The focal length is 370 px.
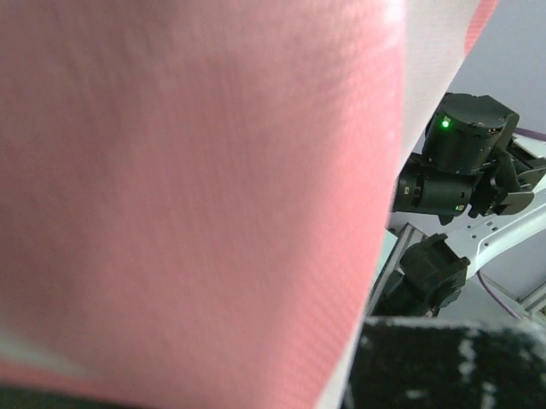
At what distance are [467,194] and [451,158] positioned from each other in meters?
0.054

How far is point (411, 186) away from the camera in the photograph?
0.366 meters

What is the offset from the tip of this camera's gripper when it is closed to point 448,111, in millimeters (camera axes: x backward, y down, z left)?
(-166, -99, -153)

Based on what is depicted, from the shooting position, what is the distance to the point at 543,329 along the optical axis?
0.739 meters

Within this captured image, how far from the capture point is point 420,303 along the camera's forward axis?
54.4 centimetres

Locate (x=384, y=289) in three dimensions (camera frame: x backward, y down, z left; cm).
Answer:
(-62.0, 14.4, -18.9)

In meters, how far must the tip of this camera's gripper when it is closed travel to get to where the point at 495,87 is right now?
0.674

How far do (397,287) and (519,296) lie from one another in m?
0.404

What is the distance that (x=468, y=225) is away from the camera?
519 millimetres

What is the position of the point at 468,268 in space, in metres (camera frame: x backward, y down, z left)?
(-0.506, 0.090, -0.273)

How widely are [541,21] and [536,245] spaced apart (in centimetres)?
41.0

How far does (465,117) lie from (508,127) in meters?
0.060

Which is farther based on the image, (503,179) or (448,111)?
(503,179)

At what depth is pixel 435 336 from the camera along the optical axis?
33 millimetres

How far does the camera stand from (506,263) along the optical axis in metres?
0.759

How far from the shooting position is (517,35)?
607 millimetres

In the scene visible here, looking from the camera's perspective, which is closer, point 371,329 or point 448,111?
point 371,329

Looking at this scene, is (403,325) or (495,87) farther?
(495,87)

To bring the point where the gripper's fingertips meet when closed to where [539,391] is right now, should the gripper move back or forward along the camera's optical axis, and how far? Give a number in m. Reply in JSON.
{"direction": "back", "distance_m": 0.119}

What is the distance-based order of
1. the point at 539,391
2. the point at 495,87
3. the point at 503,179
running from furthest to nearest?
the point at 495,87 → the point at 503,179 → the point at 539,391

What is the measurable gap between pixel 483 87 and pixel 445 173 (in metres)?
0.408

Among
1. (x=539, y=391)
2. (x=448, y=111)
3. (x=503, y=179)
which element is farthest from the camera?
(x=503, y=179)

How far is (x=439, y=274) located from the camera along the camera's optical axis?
1.643ft

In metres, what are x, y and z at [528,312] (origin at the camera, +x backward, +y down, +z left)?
(-0.768, 0.230, -0.544)

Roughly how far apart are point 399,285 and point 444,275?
85mm

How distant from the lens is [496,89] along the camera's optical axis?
64.5 cm
